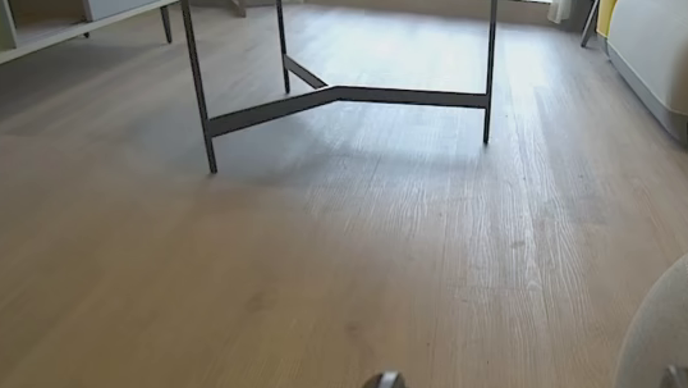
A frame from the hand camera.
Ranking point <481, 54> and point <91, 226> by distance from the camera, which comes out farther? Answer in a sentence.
For point <481, 54> versus point <91, 226>, the deeper object is point <481, 54>.
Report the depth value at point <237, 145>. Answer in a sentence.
The camera sees point <237, 145> at a depth of 1.72 m.
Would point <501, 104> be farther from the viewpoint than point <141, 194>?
Yes
